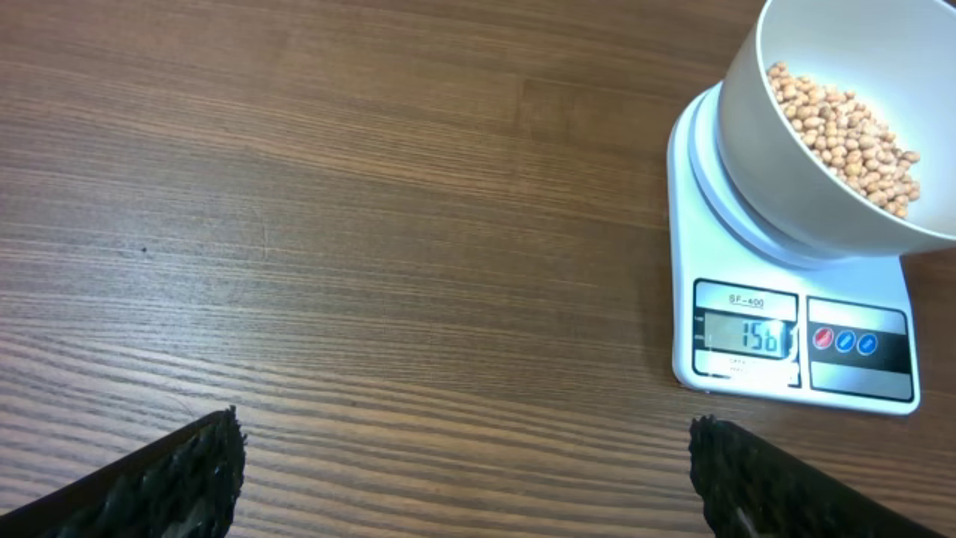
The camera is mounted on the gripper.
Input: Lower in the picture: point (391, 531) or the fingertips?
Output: Point (391, 531)
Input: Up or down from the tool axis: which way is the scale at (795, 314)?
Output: Down
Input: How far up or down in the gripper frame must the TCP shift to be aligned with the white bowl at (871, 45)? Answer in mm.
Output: Up by 66 mm
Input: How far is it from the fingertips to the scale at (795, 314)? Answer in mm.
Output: 265 mm
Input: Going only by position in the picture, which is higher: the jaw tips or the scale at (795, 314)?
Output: The scale at (795, 314)
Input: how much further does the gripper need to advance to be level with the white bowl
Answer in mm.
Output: 258 mm
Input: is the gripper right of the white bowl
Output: No
